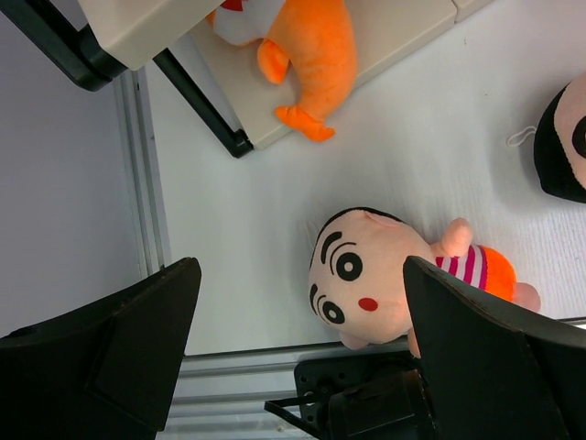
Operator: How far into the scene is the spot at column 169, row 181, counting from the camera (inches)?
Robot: Somewhere near 16.6 in.
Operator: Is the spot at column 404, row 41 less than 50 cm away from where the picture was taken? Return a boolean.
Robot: true
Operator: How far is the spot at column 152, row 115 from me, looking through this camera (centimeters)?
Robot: Its depth is about 42.7 cm.
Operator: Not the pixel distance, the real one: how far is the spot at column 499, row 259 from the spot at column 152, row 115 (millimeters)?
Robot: 398 mm or so.
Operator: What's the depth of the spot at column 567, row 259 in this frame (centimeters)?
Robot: The depth is 32.3 cm.
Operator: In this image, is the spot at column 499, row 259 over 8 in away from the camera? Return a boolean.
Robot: true
